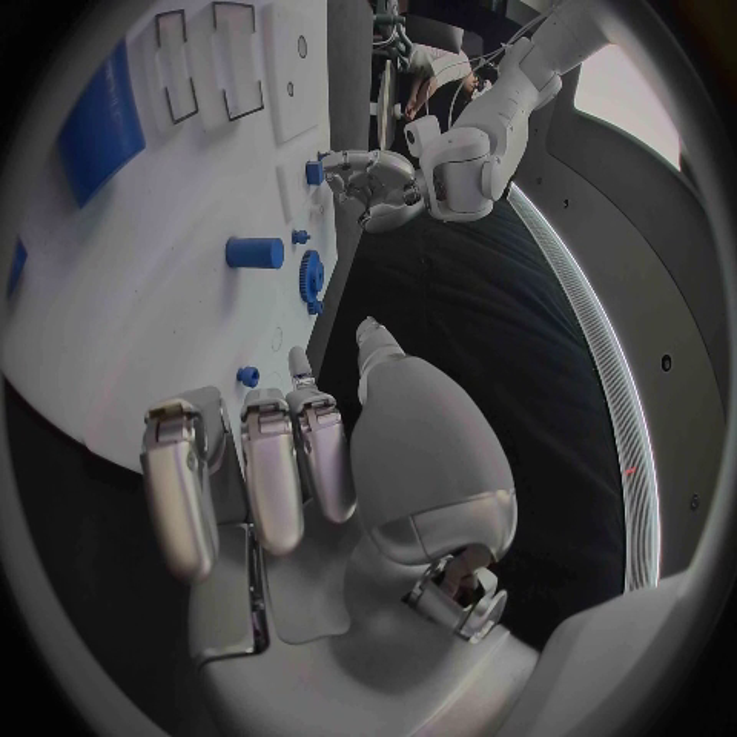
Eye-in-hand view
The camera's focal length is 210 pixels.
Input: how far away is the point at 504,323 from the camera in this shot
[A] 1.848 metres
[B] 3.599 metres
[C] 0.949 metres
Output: [C] 0.949 metres
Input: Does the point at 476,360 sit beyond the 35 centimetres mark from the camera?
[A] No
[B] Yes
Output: [B] Yes
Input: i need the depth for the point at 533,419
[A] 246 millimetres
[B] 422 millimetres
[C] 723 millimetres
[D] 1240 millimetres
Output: [C] 723 millimetres
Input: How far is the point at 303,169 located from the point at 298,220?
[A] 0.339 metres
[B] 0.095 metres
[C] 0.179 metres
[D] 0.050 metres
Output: [D] 0.050 metres
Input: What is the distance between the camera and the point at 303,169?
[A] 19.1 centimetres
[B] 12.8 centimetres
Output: [A] 19.1 centimetres
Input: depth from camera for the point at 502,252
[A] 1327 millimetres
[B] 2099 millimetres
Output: [A] 1327 millimetres
